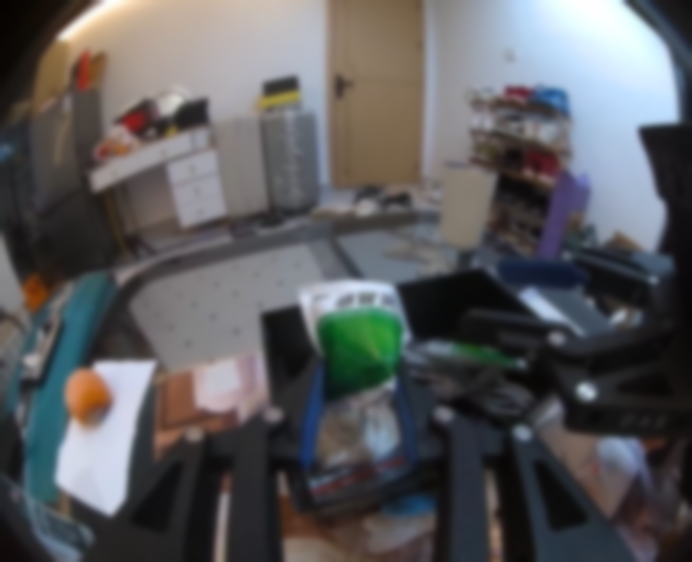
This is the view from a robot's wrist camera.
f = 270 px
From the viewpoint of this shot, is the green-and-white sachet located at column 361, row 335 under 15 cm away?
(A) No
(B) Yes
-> B
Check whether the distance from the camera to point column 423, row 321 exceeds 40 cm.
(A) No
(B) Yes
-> A
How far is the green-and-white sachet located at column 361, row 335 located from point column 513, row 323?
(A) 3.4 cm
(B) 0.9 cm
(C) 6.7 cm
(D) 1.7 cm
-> C
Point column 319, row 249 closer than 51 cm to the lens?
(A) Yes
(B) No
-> A
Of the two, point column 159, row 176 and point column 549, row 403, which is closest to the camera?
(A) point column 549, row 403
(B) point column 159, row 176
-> A
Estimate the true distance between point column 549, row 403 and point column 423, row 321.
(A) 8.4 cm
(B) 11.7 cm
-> B
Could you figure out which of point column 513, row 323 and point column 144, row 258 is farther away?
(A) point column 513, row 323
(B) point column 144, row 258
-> B
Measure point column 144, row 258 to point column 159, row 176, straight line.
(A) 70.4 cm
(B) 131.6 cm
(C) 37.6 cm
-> A
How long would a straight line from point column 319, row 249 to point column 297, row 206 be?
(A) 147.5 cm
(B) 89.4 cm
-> A
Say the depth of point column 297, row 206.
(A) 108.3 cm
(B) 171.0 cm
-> B
